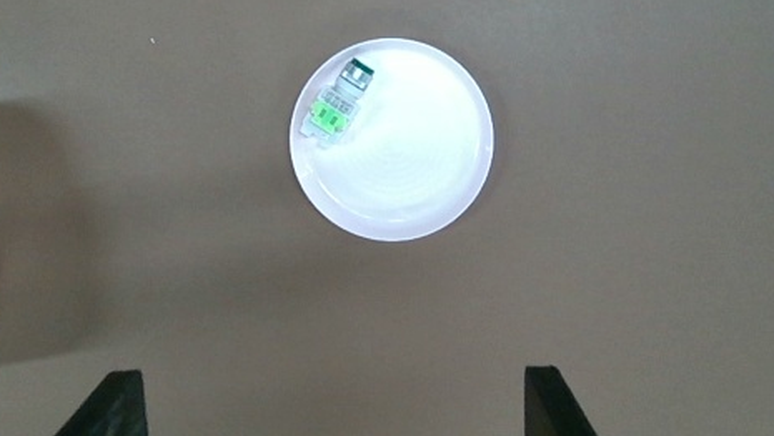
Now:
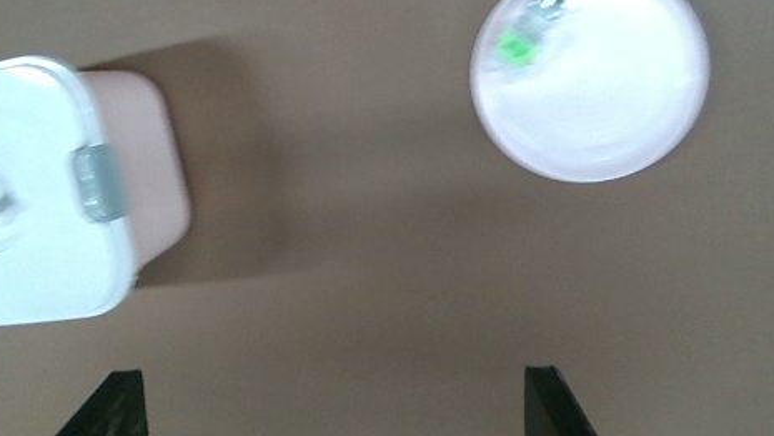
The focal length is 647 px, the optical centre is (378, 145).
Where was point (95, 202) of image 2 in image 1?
out of view
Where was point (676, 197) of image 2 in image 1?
[475, 252]
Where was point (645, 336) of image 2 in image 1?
[453, 385]
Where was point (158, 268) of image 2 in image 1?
out of view
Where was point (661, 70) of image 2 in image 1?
[458, 137]
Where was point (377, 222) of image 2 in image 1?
[194, 288]
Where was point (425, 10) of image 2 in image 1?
[241, 78]
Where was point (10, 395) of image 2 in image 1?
out of view
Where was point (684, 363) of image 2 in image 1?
[489, 407]
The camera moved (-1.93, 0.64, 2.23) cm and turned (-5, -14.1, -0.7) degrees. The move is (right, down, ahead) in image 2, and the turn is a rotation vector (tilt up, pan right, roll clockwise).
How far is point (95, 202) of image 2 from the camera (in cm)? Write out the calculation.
In image 1: out of view, so can't triangulate
Depth ≈ 54.3 cm
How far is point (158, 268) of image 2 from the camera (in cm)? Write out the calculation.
In image 1: out of view, so can't triangulate
Depth ≈ 73.5 cm
